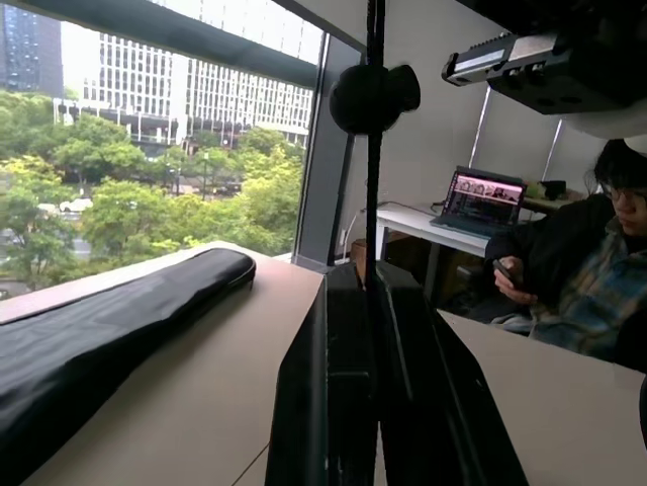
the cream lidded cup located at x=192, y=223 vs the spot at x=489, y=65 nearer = not visible
lens-to-spot at x=502, y=75 distance (millimetres) = 132
the spot at x=177, y=342-the spot at x=213, y=468 closer to camera = spot at x=213, y=468
long black racket cover pixel = x=102, y=335
